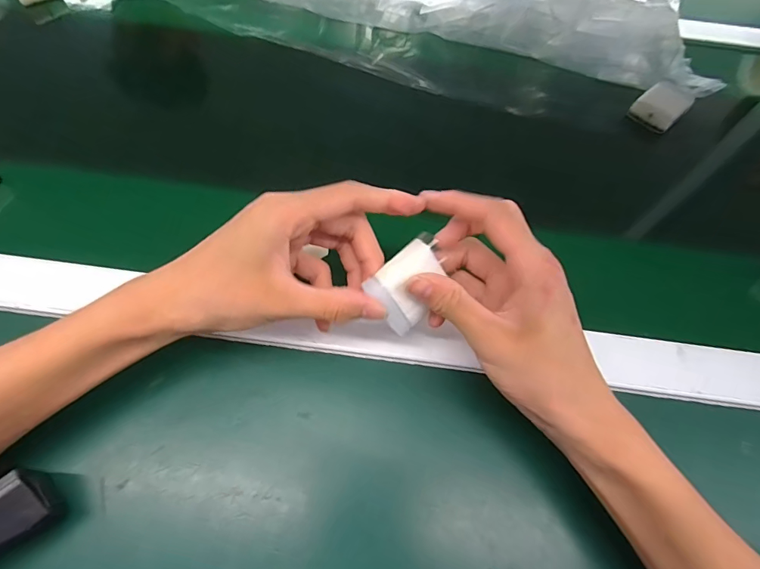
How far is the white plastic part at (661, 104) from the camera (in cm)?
43.1
